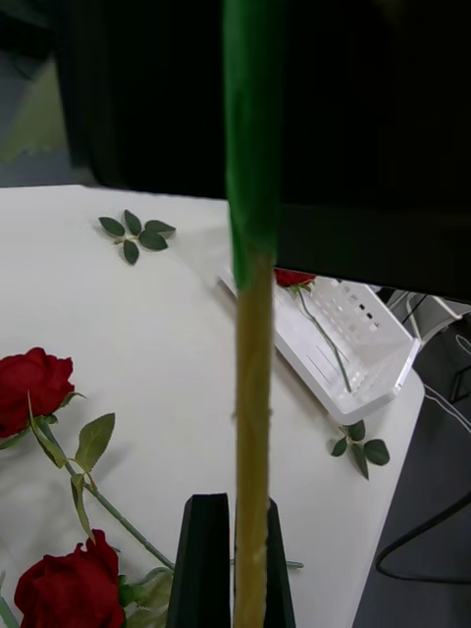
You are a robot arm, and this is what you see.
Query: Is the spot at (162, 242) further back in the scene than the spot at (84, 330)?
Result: Yes.
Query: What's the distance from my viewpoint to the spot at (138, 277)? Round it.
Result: 0.59 m.
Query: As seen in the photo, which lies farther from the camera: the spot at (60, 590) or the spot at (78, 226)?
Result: The spot at (78, 226).
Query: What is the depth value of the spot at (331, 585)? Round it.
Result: 0.47 m.
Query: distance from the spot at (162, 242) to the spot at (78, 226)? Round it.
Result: 0.14 m.
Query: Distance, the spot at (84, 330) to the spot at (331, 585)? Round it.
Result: 0.44 m.
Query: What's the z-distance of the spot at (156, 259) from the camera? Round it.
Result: 0.64 m.
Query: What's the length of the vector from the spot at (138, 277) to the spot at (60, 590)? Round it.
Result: 0.41 m.
